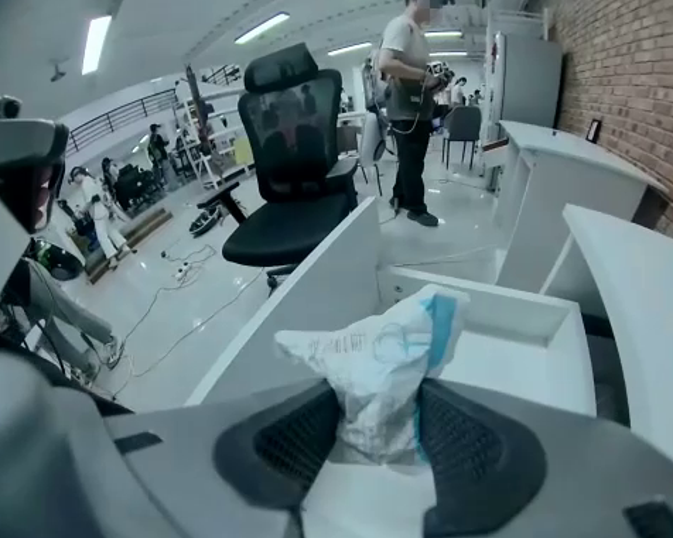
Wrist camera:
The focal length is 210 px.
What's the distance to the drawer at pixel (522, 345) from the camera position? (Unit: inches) Roughly 9.3 inches.
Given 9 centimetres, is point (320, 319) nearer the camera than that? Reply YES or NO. NO.
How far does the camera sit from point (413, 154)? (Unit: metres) Roughly 1.318 metres.
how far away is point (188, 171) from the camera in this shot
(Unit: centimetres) Roughly 389.7 centimetres.
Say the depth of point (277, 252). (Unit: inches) Roughly 32.2 inches.
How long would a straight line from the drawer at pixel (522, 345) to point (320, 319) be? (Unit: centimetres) Roughly 30.1 centimetres.
